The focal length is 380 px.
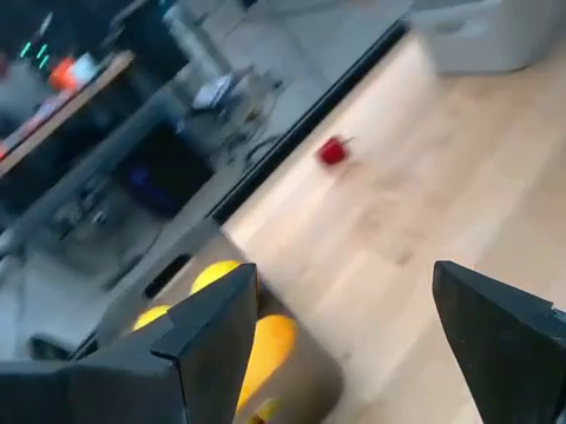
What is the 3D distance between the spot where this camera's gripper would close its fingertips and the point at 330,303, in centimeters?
22.7

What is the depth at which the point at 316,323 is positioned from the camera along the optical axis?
0.321m

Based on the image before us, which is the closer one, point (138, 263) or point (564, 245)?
point (564, 245)

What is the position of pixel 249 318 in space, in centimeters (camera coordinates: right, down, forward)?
(-0.9, 2.8, 10.0)

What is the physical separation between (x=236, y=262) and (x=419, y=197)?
180 mm

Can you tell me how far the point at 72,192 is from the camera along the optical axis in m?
2.897

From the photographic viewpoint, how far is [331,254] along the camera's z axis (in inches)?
14.27

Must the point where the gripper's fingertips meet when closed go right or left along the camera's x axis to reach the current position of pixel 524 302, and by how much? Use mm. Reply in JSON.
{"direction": "right", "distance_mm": 31}

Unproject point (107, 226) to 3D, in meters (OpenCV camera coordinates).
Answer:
(-1.436, 0.122, 3.235)

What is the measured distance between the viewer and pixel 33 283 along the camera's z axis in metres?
3.241

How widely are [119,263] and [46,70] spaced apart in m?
1.799

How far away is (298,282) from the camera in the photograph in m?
0.363

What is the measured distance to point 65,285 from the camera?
2.886 m

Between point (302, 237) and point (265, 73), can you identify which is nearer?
point (302, 237)

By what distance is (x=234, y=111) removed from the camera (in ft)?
11.391

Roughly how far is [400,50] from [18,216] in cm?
304.2

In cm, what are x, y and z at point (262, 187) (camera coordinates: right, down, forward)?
(-2.6, -3.2, 50.9)

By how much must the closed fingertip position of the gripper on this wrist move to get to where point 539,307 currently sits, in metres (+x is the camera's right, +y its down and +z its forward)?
(0.033, -0.001, -0.037)

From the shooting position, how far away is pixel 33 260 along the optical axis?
3602 millimetres

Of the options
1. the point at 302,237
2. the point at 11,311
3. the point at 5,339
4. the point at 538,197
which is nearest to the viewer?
the point at 538,197

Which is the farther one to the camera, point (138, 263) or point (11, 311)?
point (11, 311)

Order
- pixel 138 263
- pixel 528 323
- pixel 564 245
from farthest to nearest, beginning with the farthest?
1. pixel 138 263
2. pixel 564 245
3. pixel 528 323

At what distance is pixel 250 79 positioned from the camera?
3623 millimetres

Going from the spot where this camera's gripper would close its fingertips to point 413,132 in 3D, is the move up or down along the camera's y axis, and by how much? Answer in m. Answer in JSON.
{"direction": "up", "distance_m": 0.108}

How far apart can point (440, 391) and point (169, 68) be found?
3.642m

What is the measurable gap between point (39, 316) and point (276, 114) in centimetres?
224.0

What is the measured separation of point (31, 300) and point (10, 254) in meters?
0.740
